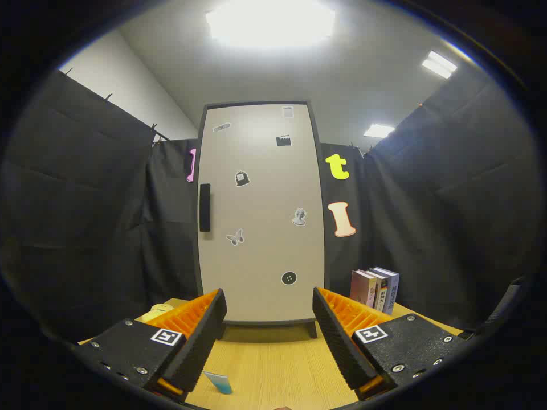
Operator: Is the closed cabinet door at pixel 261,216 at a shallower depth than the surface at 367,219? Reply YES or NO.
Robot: YES
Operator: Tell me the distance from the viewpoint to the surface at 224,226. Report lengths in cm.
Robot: I'd estimate 48.0 cm.
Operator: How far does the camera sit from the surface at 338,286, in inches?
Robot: I'd say 43.5 in.
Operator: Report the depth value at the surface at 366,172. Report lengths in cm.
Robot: About 144.2 cm.
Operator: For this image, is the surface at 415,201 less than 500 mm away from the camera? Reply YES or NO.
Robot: NO
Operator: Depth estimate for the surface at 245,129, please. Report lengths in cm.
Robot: Close to 53.1 cm.
